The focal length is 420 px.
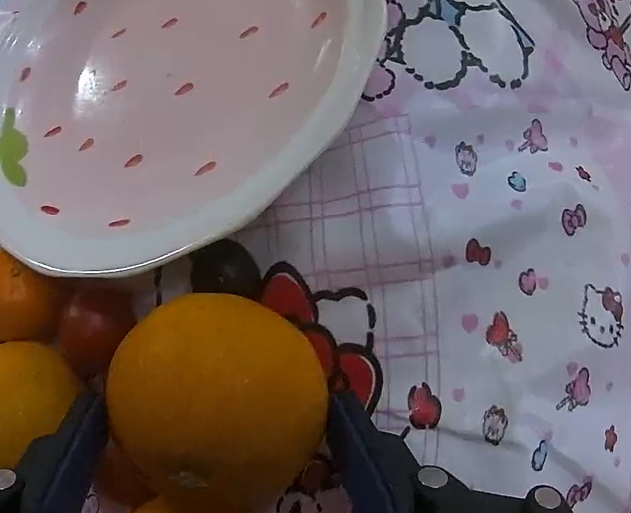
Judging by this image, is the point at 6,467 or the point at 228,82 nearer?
the point at 6,467

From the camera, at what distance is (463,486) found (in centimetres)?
7.5

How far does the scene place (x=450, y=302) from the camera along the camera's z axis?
117 millimetres

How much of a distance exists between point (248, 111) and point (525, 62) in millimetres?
105

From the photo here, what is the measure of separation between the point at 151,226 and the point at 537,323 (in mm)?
123

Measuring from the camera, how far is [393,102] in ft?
0.430

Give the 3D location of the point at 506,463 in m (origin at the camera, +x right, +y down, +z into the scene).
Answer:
(0.058, 0.056, 0.101)

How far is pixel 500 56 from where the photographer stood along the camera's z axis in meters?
0.126

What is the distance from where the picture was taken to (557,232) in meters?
0.112

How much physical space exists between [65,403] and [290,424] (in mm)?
80

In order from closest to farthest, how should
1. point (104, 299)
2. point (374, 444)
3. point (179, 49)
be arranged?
point (374, 444)
point (104, 299)
point (179, 49)

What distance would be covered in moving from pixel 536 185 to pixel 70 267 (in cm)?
15.1

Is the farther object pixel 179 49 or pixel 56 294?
pixel 179 49

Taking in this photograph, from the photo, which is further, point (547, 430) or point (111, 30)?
point (111, 30)

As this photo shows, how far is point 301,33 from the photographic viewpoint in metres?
0.149

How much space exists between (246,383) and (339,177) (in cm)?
7.1

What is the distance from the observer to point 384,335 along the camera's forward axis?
0.399 feet

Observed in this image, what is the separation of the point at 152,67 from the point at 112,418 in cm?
14.8

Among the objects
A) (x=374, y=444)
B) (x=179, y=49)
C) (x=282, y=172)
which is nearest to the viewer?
(x=374, y=444)

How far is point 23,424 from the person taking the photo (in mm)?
103

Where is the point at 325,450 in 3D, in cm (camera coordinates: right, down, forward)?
(0.5, 5.8, 11.7)

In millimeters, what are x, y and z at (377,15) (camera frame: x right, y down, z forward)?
(24, -78, 120)

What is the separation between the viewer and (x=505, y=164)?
121mm
